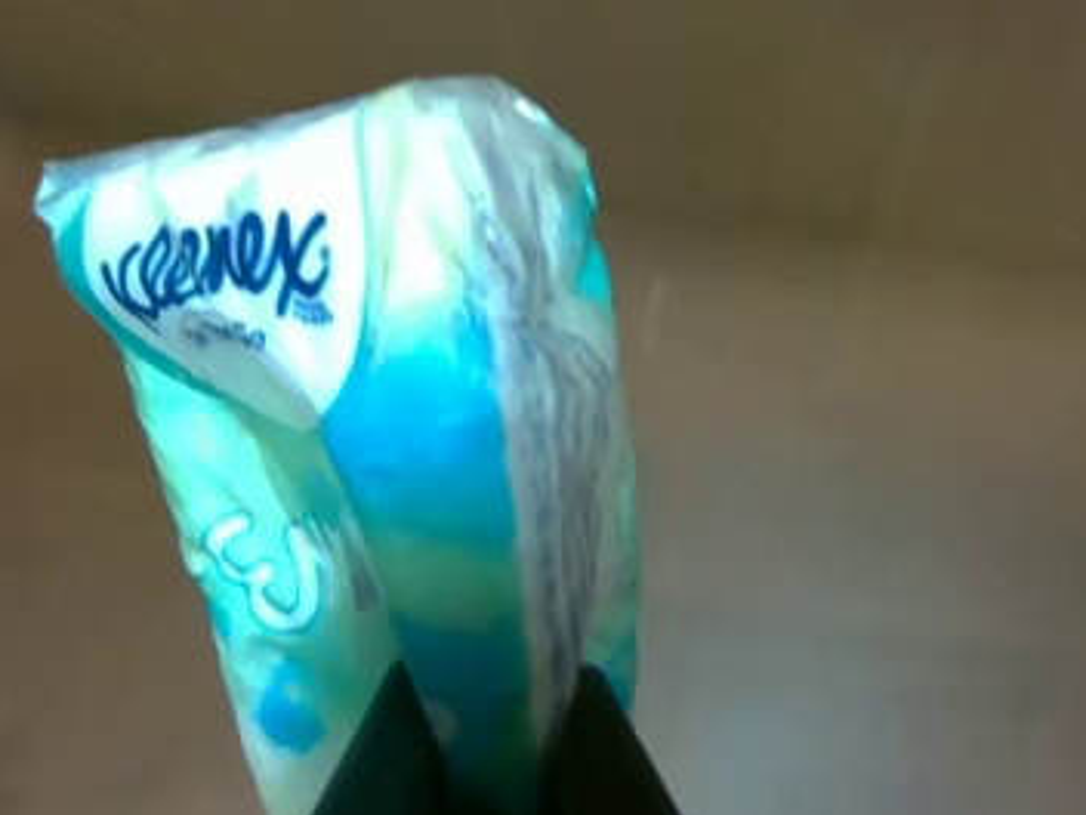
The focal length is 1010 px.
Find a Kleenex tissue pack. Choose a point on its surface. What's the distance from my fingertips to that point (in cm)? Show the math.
Where the fingertips would meet: at (525, 715), depth ~ 9.5 cm
Kleenex tissue pack: at (334, 260), depth ~ 7.2 cm
Ahead = object depth - fingertip depth = 7.2 - 9.5 = -2.3 cm
Right of the fingertips ~ -1.4 cm
Down from the fingertips ~ -4.1 cm
Straight-line distance = sqrt(ahead**2 + right**2 + down**2) = sqrt((-2.3)**2 + (-1.4)**2 + (-4.1)**2) = 4.9 cm
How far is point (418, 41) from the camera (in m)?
0.36
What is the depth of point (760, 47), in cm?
33.0
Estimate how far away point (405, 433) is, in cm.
7.0
